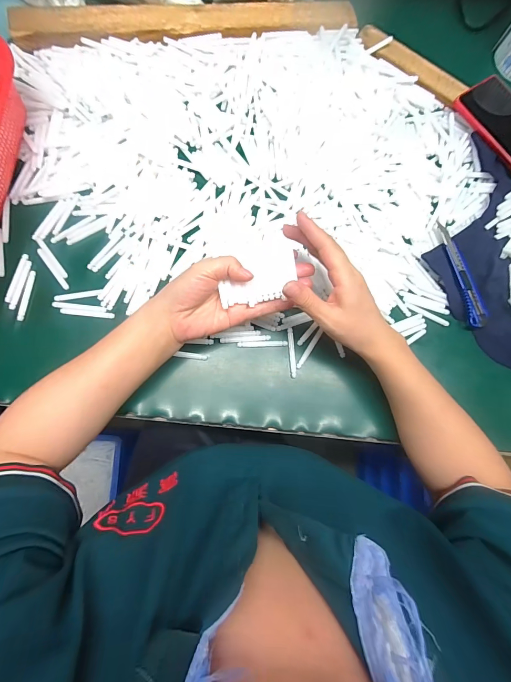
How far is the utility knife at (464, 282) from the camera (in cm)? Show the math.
Edges: (446, 228), (477, 328)
Physical size across the line of sight ≈ 13.2 cm
Size in pixels = sqrt((477 - 446)^2 + (328 - 228)^2) = 105 px
Focal length ≈ 330 px
Distance from the camera = focal length * physical size / size in pixels = 330 * 13.2 / 105 = 41.5 cm
